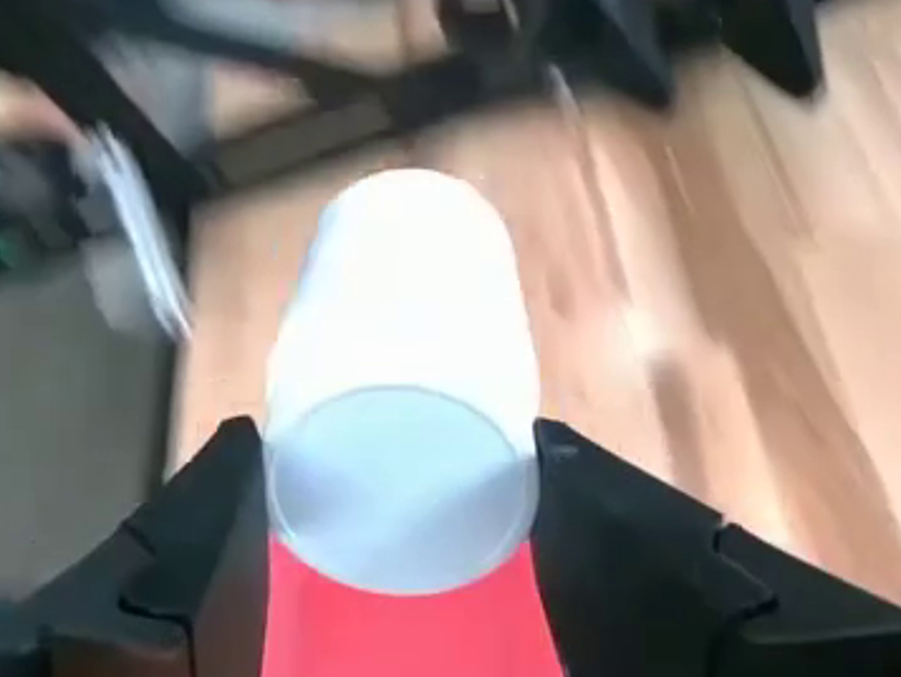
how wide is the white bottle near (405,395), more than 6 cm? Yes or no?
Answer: No
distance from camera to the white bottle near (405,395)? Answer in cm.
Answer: About 9.6 cm.
